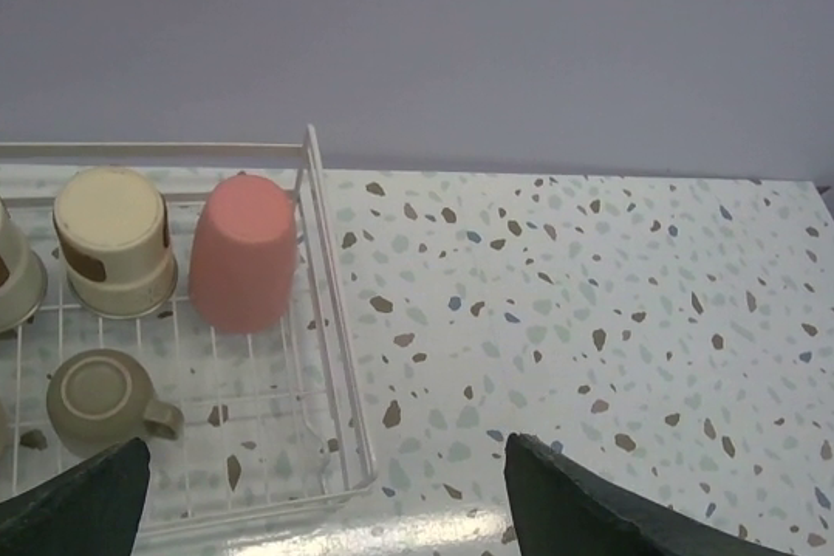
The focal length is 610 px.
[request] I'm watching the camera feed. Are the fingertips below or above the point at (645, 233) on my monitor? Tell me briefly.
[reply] In the image, the fingertips are below the point at (645, 233).
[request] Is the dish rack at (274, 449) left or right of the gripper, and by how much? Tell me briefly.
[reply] About 5.7 cm to the left, I think.
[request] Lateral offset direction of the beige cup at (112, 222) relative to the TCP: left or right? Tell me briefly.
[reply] left
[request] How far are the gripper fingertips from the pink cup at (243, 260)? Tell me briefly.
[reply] Around 24.4 cm to the pink cup at (243, 260).
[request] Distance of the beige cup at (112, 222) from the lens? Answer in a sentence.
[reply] I'd say 36.7 cm.
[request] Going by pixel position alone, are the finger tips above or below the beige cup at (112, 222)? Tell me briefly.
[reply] In the shot, the finger tips are below the beige cup at (112, 222).
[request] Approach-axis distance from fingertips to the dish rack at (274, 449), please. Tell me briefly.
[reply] Around 17.2 cm forward.
